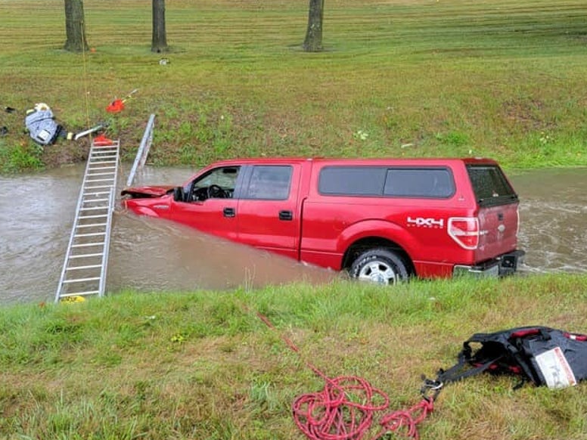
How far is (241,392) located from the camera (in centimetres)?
383

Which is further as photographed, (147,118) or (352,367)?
(147,118)

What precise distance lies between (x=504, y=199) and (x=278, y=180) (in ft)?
8.81

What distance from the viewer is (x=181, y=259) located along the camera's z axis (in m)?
8.46

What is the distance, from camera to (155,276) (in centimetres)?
804

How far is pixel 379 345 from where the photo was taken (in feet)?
15.1

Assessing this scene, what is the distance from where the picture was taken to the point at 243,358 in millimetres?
4360

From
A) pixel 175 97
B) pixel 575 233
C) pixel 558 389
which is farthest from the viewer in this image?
pixel 175 97

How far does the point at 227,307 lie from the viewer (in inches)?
214

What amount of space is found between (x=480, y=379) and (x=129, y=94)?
42.9 ft

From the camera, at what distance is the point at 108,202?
10.7 m

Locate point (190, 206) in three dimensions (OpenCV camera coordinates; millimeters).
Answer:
(-1443, -195, 9100)

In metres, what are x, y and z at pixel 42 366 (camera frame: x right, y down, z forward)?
(-1.65, 0.96, 4.23)

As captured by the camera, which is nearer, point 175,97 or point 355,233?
point 355,233

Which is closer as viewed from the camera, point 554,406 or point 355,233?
point 554,406

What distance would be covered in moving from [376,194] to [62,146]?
8463mm

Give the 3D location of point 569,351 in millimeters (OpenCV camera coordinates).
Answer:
(1691, 812, 4231)

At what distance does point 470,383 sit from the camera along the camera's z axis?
4063 millimetres

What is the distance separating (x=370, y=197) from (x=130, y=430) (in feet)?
16.0

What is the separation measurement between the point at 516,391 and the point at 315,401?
3.94 feet

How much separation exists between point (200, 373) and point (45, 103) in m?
12.4

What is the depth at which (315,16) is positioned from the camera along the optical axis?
2034 cm

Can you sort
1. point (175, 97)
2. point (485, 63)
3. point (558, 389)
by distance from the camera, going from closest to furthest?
point (558, 389) → point (175, 97) → point (485, 63)
